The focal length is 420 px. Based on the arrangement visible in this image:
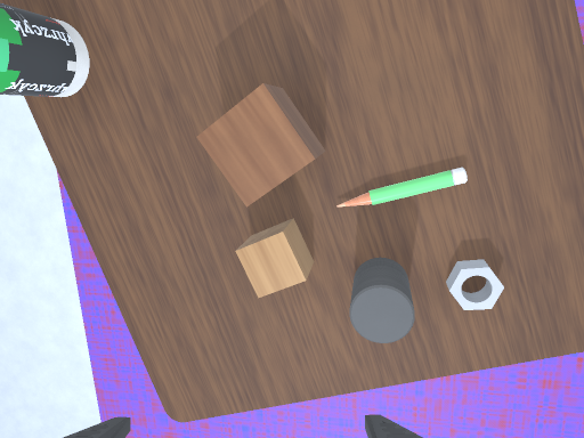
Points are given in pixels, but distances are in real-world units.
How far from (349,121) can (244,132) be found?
8.4 cm

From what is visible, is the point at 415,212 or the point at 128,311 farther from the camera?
the point at 128,311

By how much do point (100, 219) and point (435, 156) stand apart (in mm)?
282

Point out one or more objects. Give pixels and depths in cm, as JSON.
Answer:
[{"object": "nut", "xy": [480, 295], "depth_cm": 30.8}, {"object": "cylinder", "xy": [381, 301], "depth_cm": 27.3}, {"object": "cube", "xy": [275, 258], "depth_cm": 29.9}, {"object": "marker", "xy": [410, 188], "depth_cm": 29.6}]

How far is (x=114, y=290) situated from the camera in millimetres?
381

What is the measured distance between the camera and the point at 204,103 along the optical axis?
0.32 metres

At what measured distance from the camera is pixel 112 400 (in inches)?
16.31

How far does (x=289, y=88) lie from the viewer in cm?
30.6

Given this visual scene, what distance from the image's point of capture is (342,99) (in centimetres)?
30.1

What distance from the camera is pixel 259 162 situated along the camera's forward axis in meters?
0.27

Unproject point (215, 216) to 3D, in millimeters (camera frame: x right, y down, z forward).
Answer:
(-63, -2, 343)

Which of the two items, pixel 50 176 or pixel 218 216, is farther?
pixel 50 176

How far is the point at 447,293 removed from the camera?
0.32 m

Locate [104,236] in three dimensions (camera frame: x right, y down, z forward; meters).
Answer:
(-0.166, 0.016, 0.369)

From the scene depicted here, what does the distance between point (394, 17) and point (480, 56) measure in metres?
0.06

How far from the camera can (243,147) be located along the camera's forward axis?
266 millimetres

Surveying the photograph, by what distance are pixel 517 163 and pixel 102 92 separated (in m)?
0.32

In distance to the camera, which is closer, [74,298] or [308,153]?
[308,153]
